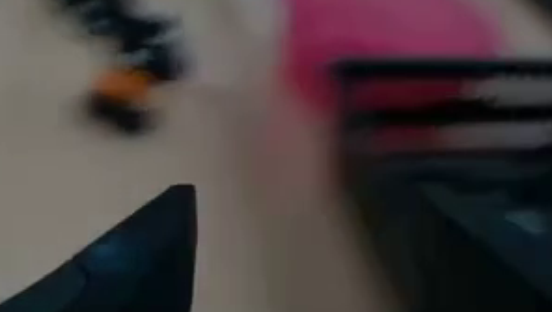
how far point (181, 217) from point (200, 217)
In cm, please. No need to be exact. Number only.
16
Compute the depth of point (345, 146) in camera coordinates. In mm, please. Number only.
250
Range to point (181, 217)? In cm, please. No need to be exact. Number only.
9
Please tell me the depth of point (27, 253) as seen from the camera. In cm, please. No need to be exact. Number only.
22
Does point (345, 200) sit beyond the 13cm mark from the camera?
Yes.
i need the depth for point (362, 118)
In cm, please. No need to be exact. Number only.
27
